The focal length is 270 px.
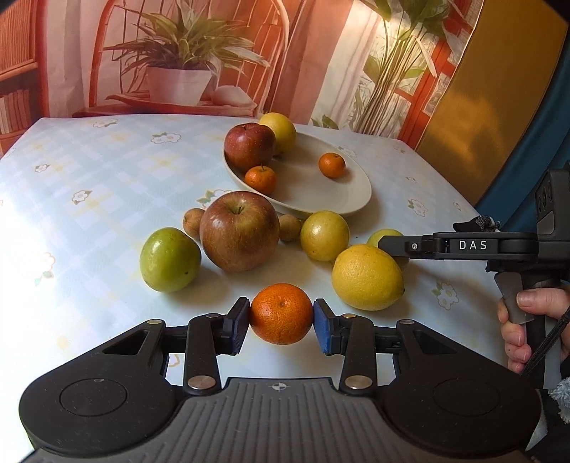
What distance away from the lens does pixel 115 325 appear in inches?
6.38

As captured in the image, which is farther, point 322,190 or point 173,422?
point 322,190

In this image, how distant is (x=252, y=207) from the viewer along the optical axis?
0.20 meters

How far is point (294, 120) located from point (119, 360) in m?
0.65

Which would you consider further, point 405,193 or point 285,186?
point 405,193

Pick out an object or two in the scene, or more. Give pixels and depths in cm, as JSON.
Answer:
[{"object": "cream plate", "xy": [342, 199], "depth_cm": 33.4}, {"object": "yellow fruit", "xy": [324, 235], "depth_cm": 23.0}, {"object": "lemon", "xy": [367, 276], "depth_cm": 19.7}, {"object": "orange mandarin", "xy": [281, 313], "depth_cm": 13.9}, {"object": "big red apple", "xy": [238, 231], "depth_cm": 18.5}, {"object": "green fruit", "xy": [169, 260], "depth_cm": 16.9}]

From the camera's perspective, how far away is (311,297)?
0.741ft

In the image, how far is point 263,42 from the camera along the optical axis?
436 millimetres

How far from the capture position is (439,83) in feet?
1.88

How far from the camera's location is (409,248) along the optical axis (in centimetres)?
20.9

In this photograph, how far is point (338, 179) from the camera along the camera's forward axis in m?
0.37

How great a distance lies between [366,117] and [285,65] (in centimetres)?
27.2

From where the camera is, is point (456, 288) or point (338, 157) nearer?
point (456, 288)

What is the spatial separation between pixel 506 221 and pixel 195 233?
2.801 ft

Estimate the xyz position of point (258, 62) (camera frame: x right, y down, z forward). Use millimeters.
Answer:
(-43, -375, 469)

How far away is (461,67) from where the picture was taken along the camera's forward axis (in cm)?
51.4

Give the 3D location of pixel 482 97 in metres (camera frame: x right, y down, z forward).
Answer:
(0.611, -0.431, 0.536)

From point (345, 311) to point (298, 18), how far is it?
549 millimetres
